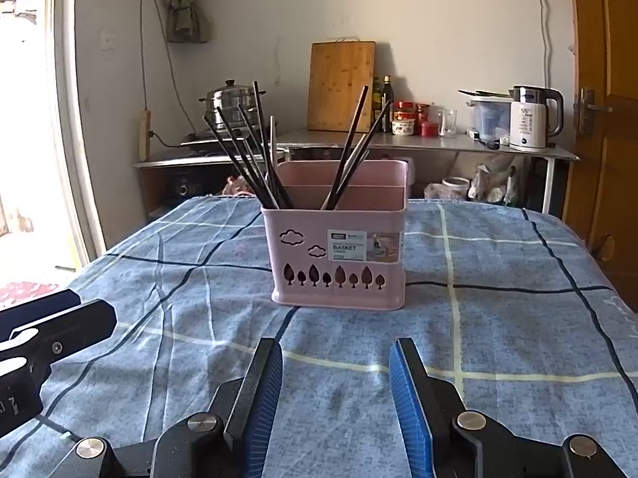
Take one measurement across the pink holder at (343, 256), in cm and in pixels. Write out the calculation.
Actual size ≈ 14.0 cm
Opposite edges: (267, 235), (402, 235)
Size in the image = 402 - 267 = 135 px
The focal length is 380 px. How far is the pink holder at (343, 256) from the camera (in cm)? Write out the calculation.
Depth = focal length * actual size / size in the image = 380 * 14.0 / 135 = 39.4 cm
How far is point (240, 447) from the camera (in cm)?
7.3
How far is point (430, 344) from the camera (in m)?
0.335
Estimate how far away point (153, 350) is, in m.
0.341
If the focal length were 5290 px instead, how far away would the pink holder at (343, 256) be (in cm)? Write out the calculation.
Depth = focal length * actual size / size in the image = 5290 * 14.0 / 135 = 548.6 cm
